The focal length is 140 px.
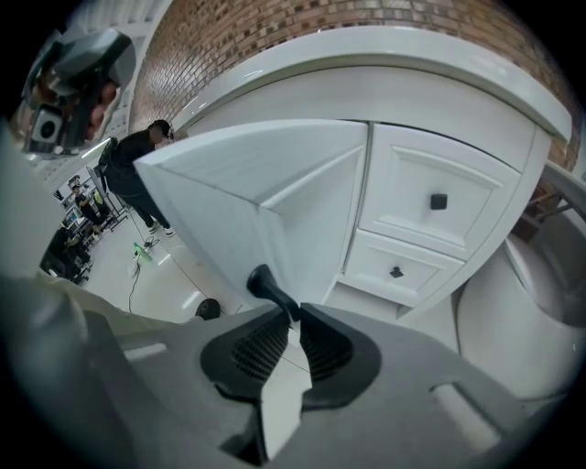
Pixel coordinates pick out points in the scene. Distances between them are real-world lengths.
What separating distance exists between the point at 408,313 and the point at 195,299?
3.504 ft

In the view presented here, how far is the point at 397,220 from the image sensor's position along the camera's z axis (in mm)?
248

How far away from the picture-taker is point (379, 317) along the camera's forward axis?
50.4 cm

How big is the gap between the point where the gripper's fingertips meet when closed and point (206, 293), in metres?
0.82

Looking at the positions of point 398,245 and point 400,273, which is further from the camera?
point 400,273

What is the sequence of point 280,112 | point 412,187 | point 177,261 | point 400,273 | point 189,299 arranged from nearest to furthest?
point 412,187 < point 280,112 < point 400,273 < point 189,299 < point 177,261

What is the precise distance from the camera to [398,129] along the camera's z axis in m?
0.15

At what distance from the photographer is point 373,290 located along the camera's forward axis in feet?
1.41

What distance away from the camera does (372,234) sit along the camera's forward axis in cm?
30.3

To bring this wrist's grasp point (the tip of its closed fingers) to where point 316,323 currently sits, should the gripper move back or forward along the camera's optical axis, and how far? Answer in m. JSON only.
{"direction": "back", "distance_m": 0.025}

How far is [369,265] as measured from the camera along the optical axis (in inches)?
14.58

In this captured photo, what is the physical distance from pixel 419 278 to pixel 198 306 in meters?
1.00

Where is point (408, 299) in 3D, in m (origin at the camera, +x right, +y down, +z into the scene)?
(0.393, 0.214, 0.365)

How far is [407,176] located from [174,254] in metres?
1.48

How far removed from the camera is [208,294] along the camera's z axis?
27.39 inches

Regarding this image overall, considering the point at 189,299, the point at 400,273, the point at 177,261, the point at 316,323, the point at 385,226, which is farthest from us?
the point at 177,261

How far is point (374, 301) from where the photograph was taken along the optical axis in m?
0.55

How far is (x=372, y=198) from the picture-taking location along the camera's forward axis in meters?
0.25

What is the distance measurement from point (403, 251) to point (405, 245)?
0.062 ft

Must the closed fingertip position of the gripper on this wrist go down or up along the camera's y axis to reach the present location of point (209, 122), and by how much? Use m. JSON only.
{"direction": "up", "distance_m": 0.402}

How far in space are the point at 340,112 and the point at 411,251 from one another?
327mm

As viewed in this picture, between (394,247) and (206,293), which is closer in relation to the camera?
(394,247)

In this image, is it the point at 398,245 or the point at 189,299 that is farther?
the point at 189,299

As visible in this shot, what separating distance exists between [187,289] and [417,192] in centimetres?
112.3

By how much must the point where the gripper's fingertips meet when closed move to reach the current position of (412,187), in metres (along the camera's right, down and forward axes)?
(0.219, -0.141, 0.087)

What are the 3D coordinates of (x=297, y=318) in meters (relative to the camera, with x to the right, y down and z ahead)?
(0.003, 0.062, 0.097)

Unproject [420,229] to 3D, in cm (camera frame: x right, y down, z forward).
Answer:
(26.5, -1.6, 22.8)
